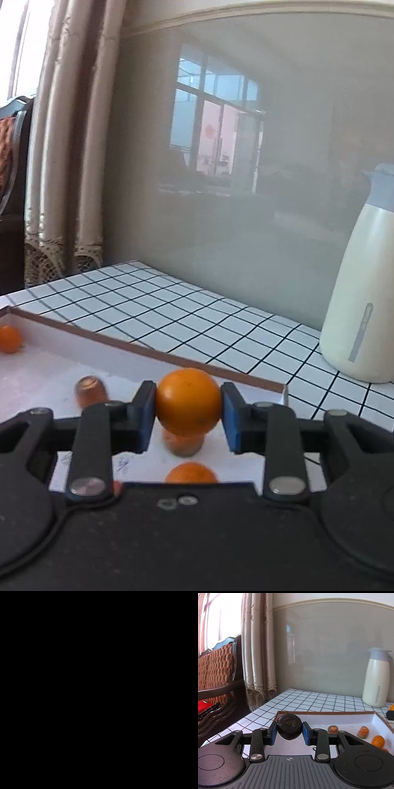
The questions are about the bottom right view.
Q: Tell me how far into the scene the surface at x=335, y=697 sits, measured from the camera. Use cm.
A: Looks like 55.8 cm.
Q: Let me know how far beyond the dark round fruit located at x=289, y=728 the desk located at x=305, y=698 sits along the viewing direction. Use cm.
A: The gap is 41.1 cm.
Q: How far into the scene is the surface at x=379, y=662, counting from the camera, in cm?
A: Looks like 38.3 cm.
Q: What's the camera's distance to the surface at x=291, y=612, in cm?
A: The depth is 57.5 cm.
